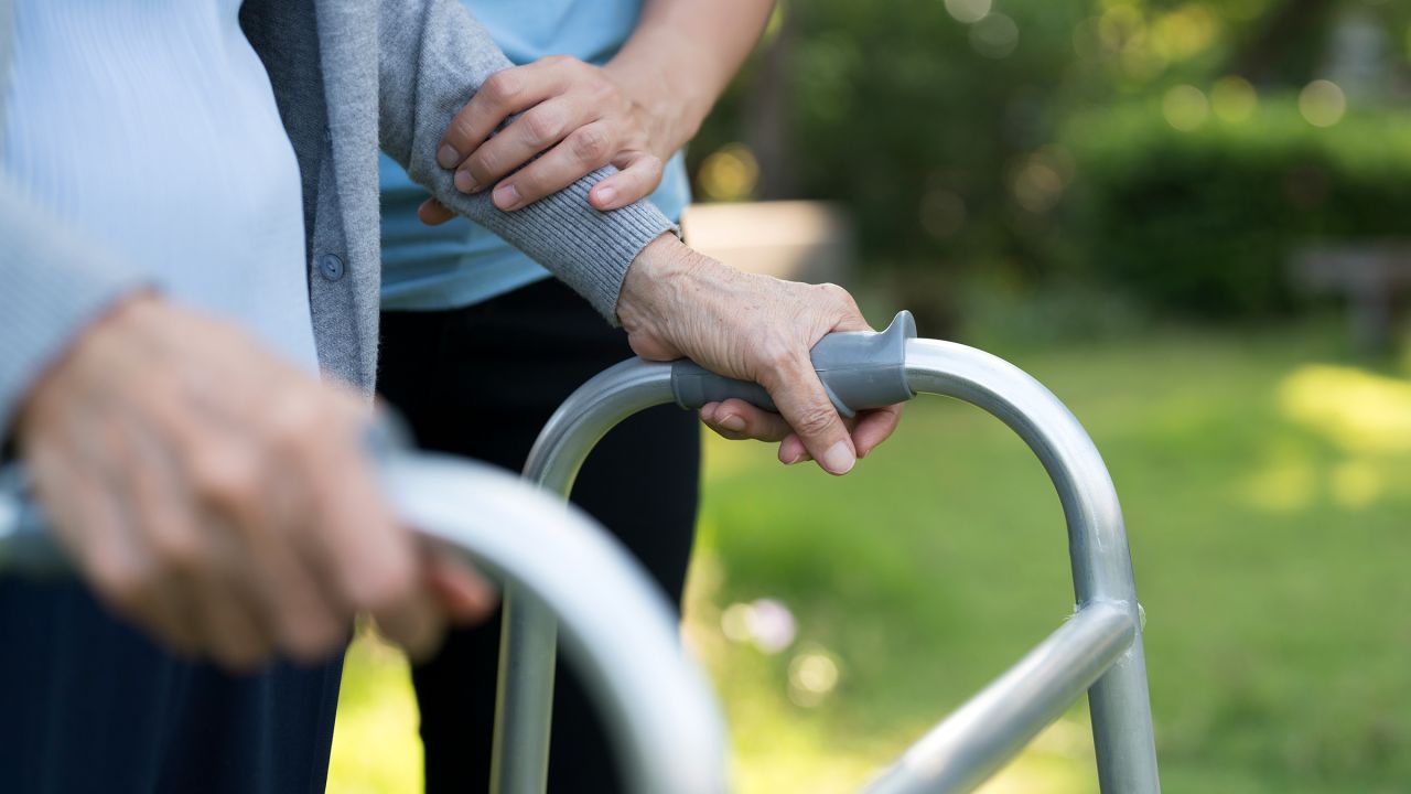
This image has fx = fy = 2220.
Q1. The gray walker handgrip near (836, 365), length end to end? [mm] Roughly is fine.
A1. 115 mm

Q2. Need depth of the gray walker handgrip near (836, 365) from the camera. [mm] Roughly is fine.
A2. 1099 mm

Q3. Can you estimate how wide the gray walker handgrip near (836, 365) actually is? [mm] Roughly is fine.
A3. 38 mm

